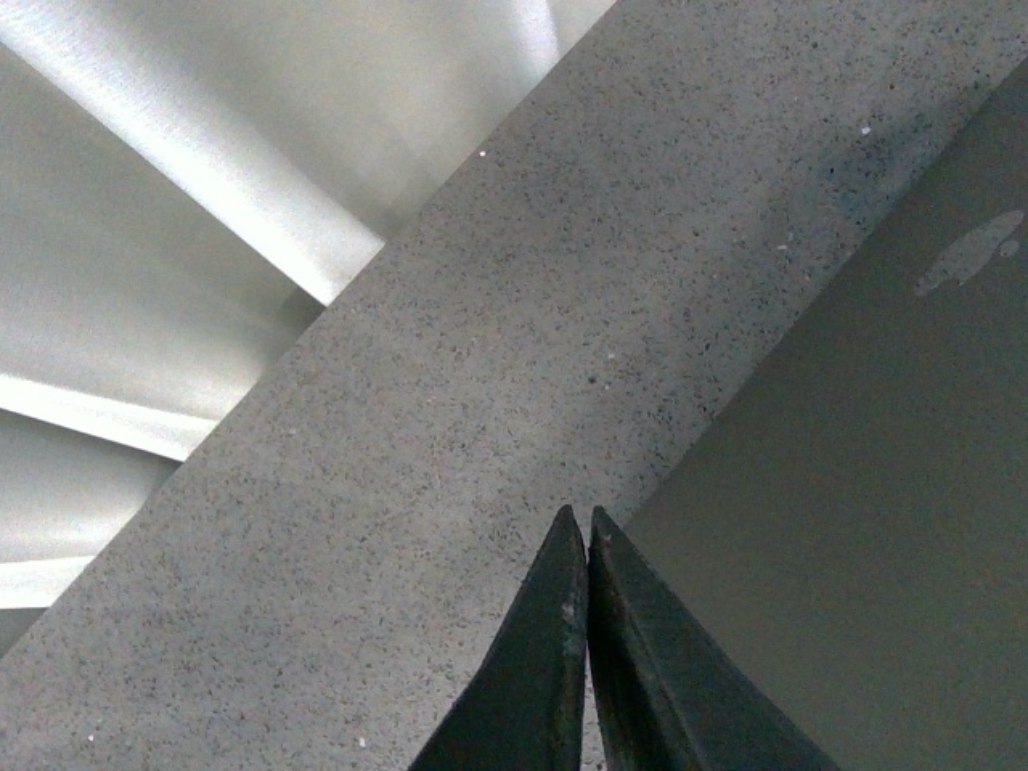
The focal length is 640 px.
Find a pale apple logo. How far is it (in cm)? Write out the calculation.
Pixel: (972, 252)
Endpoints: (914, 288), (1016, 229)
Span in the image = √((1016 - 914)² + (288 - 229)²) = 118 px
Real span ≈ 4.7 cm
Depth = focal length · real span / span in the image = 640 · 4.7 / 118 = 25.5 cm
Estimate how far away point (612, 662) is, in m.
0.08
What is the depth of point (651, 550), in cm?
27.7
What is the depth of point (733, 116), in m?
0.34
